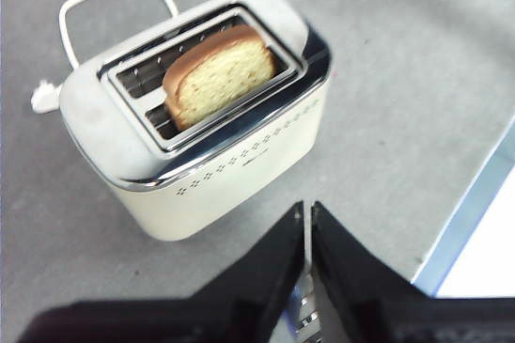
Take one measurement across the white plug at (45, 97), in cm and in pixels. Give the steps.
True size ≈ 4.0 cm
Opposite edges: (43, 113), (47, 83)
Apparent size = √((47 - 43)² + (113 - 83)²) = 30 px
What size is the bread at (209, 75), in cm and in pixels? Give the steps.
True size ≈ 9.9 cm
Opposite edges: (165, 103), (263, 43)
Apparent size = √((263 - 165)² + (103 - 43)²) = 115 px
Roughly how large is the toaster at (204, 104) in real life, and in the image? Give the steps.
True size ≈ 24.4 cm
Opposite edges: (100, 174), (314, 31)
Apparent size = √((314 - 100)² + (174 - 31)²) = 257 px
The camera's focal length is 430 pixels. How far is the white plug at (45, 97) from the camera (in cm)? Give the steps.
Distance from the camera = focal length · true size / apparent size = 430 · 4.0 / 30 = 57.3 cm
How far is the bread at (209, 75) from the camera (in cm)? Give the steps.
Distance from the camera = focal length · true size / apparent size = 430 · 9.9 / 115 = 37.0 cm
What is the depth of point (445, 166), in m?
0.59
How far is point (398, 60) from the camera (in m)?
0.68
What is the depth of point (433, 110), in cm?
63.9
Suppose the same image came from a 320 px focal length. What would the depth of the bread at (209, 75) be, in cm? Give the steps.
Distance from the camera = focal length · true size / apparent size = 320 · 9.9 / 115 = 27.5 cm
